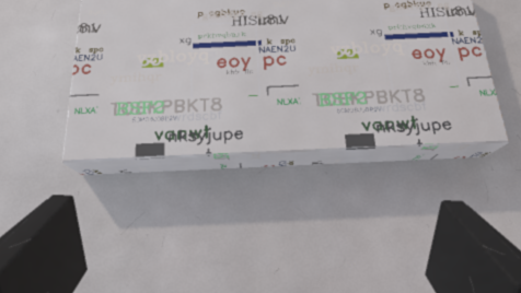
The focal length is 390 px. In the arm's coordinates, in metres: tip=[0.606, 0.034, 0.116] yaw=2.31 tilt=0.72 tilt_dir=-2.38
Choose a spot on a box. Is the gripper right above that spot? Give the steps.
Box: pixel (279, 67)
Going straight down, the gripper lands at: (258, 256)
Gap right in the image ≈ 0.008 m
Gap up in the image ≈ 0.083 m
Image right, in the arm's axes = (cos(yaw), sin(yaw)) = (cos(2.31), sin(2.31)) = (-0.674, 0.739)
Image up, in the arm's axes = (-sin(yaw), cos(yaw)) = (-0.739, -0.674)
Move = gap right · image right + gap up · image up = 0.008 · (-0.674, 0.739) + 0.083 · (-0.739, -0.674) = (-0.067, -0.050) m
New position = tip + move = (0.606, 0.034) + (-0.067, -0.050) = (0.539, -0.016) m
Distance to move = √((-0.067)² + (-0.050)²) = 0.084 m
Lined up (within 0.02 m)? 0.084 ≥ 0.02, so no
